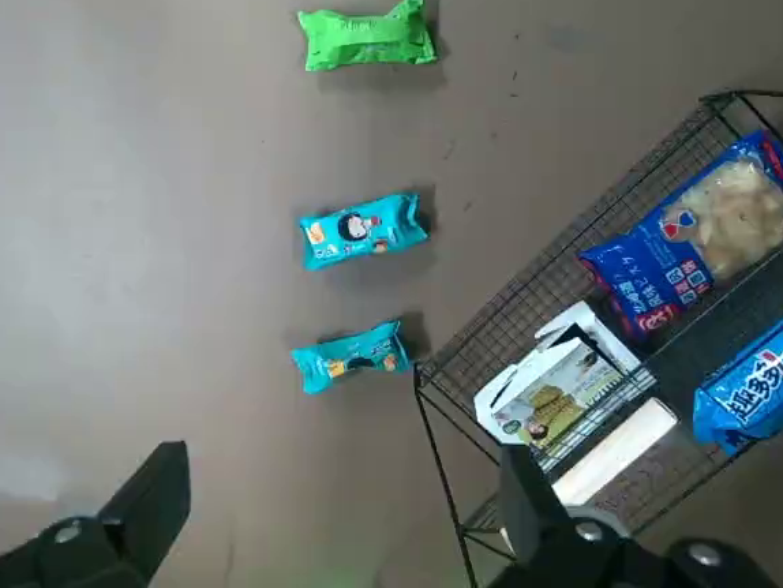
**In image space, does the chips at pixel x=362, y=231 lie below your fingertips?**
No.

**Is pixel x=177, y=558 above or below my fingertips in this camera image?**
In the camera image, pixel x=177, y=558 is below the fingertips.

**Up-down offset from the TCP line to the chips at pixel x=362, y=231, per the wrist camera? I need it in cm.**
In the wrist camera image, the vertical offset of the chips at pixel x=362, y=231 from the gripper's pointing line is 4.3 centimetres up.

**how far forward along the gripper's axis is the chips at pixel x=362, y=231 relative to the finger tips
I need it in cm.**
Ignoring sideways offset, the chips at pixel x=362, y=231 are ahead of the fingertips along the approach axis by 37.5 centimetres.

